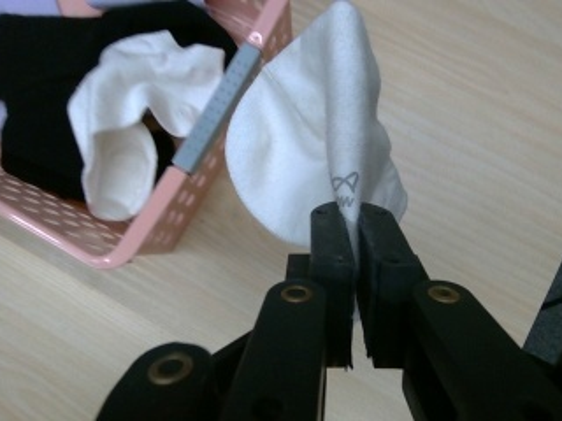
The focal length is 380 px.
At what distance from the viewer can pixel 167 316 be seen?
27.7cm

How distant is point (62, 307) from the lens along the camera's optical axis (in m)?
0.29

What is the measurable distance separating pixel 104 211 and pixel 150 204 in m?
0.08

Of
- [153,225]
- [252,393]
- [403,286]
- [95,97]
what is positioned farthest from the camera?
[95,97]

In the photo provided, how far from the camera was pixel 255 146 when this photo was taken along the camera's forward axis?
0.449ft

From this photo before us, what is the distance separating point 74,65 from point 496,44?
1.015ft

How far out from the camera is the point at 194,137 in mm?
205

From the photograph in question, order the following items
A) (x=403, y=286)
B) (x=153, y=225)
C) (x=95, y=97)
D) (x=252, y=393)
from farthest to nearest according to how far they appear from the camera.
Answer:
(x=95, y=97) > (x=153, y=225) > (x=403, y=286) > (x=252, y=393)

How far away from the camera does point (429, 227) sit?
10.36 inches

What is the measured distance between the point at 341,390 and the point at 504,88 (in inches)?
9.81

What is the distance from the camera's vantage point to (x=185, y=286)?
278 mm

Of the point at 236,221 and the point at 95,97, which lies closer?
the point at 95,97

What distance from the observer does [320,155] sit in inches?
5.10

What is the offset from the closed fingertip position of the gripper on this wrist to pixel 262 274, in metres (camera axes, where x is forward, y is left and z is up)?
(0.162, 0.032, -0.037)

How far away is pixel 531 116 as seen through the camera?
26.5cm

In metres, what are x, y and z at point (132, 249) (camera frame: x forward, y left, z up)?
(0.201, 0.075, -0.020)

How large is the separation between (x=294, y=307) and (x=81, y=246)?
175mm

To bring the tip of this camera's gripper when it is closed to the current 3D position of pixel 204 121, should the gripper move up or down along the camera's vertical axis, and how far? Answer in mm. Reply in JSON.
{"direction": "up", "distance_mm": 56}

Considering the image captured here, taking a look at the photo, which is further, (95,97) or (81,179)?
(81,179)

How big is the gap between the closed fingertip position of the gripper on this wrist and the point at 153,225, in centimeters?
12.4

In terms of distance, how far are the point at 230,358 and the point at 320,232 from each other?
0.117 feet

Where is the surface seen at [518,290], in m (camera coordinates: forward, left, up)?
(0.250, -0.165, -0.056)

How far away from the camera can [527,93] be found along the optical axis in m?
0.27

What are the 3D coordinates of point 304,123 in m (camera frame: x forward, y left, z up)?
(0.131, -0.008, 0.030)

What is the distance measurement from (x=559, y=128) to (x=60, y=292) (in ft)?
1.26

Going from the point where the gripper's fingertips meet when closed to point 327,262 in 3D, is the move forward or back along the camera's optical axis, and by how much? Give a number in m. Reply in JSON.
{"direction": "back", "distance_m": 0.032}
